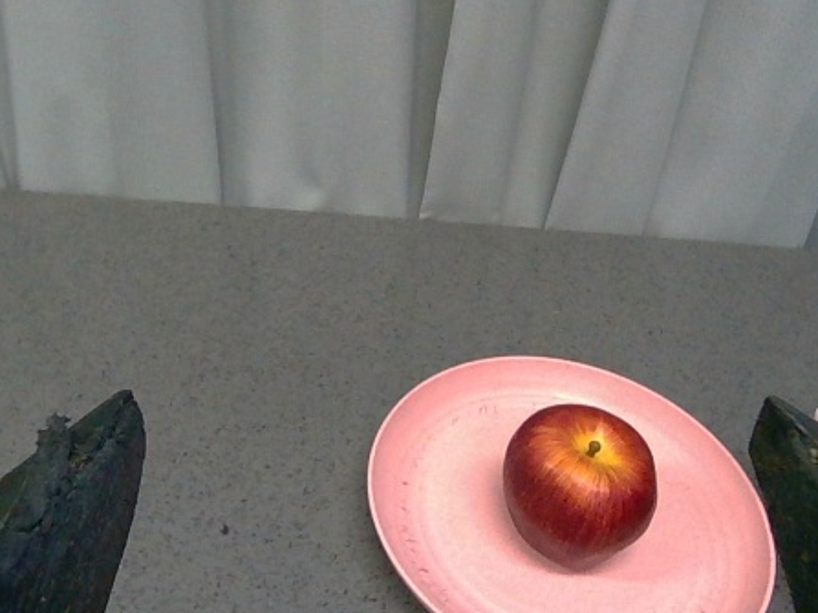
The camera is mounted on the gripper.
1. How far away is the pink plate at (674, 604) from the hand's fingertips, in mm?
350 millimeters
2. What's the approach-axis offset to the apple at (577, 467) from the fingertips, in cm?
19 centimeters
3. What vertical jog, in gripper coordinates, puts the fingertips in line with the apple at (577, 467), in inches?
down 8 inches
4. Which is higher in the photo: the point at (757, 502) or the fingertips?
the fingertips
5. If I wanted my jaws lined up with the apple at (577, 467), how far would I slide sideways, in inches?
right 4 inches
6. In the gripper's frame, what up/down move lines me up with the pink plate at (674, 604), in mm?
down 269 millimeters
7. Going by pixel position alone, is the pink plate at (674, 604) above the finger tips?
no
